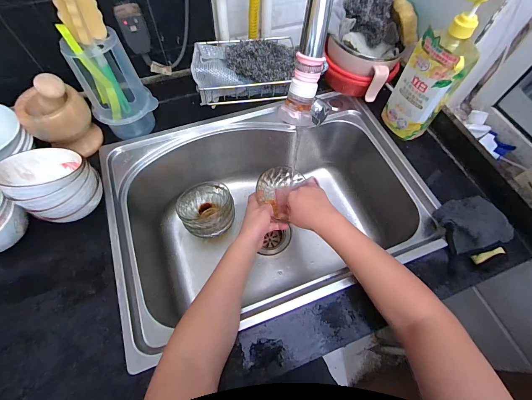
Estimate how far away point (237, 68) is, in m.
0.442
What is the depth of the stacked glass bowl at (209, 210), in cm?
62.6
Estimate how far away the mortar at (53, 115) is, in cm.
49.9
